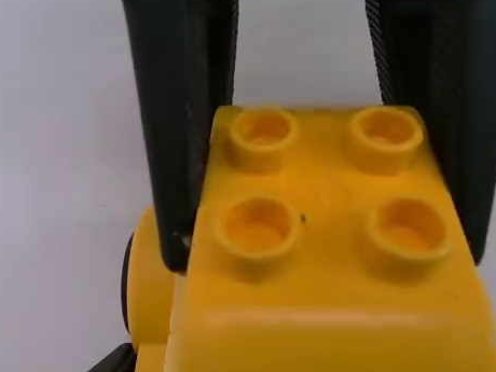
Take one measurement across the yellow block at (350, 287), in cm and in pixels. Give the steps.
Physical size ≈ 3.0 cm
Endpoints: (187, 287), (482, 287)
Size in pixels = 482 − 187 = 295 px
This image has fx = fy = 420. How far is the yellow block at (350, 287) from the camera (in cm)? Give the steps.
Distance from the camera = focal length × physical size / size in pixels = 420 × 3.0 / 295 = 4.3 cm
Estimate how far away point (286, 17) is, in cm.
19.5
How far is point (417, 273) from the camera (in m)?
0.043
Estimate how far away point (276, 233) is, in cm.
4.8
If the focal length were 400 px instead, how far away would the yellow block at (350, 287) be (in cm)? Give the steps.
Distance from the camera = focal length × physical size / size in pixels = 400 × 3.0 / 295 = 4.1 cm
